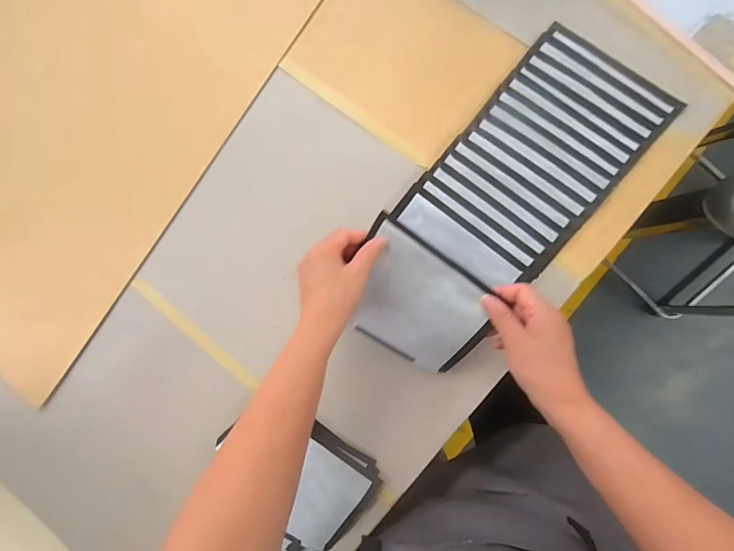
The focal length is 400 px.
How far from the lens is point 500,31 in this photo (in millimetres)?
474

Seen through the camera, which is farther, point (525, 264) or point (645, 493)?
point (525, 264)

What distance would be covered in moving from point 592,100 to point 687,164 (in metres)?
0.84

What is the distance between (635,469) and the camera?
1.025ft

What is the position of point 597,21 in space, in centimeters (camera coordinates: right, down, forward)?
(25.9, -28.5, 45.4)

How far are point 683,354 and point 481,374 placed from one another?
986mm

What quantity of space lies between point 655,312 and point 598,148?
84.1 centimetres

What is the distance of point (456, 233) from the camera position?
0.48 meters

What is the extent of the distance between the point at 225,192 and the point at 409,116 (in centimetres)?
25.7

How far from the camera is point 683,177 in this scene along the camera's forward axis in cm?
108.1

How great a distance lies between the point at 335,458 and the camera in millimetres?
503

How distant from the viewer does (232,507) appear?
10.89 inches

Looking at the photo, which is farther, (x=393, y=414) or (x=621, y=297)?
(x=621, y=297)

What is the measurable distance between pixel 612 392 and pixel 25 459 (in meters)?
1.41

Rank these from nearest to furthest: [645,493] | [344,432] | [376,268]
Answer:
1. [645,493]
2. [376,268]
3. [344,432]

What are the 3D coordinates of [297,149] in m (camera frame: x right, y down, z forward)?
(-0.090, -0.163, 0.518)

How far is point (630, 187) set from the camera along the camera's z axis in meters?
0.45

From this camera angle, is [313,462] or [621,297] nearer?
[313,462]

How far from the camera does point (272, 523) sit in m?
0.29

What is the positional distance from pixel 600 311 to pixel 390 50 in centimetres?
99.3

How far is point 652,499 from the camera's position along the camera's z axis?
0.30m

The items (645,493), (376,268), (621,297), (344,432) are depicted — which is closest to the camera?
(645,493)

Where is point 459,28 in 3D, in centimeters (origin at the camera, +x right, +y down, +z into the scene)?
(11.1, -29.6, 48.3)
